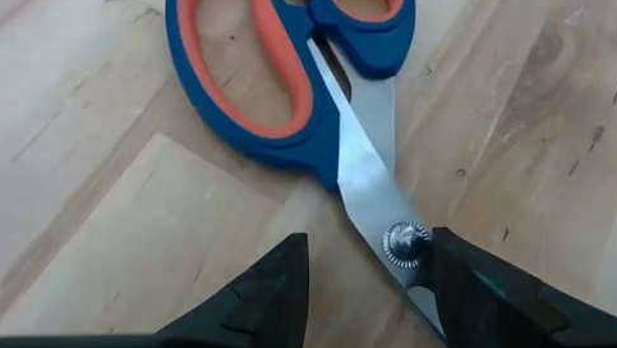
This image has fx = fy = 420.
- How far does the surface at (359,124) lie from the point of view of this shot?
- 8.9 cm
- Would you say the pivot screw at (404,242) lies more than 7 cm from where the camera is? Answer yes or no.
- Yes
- Is the surface at (9,269) more than 7 cm from where the picture was taken? Answer yes or no.
- Yes
- So how far away from us is the surface at (411,79) in this picture?
- 9.4 cm
- does the surface at (157,111) exceed 5 cm in distance from the camera
Answer yes or no.
- Yes
- Camera distance of the surface at (607,283)?
- 8.3 cm
